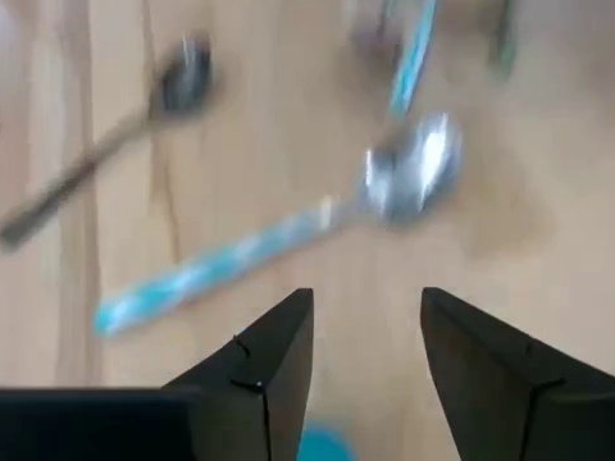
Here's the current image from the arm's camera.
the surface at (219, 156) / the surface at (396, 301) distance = 0.13 metres
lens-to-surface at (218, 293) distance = 0.22 metres
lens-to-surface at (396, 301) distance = 0.20 metres
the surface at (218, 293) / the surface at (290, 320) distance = 0.14 metres
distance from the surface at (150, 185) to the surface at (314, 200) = 0.10 metres
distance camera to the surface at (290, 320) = 0.08 metres
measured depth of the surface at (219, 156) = 0.25 metres
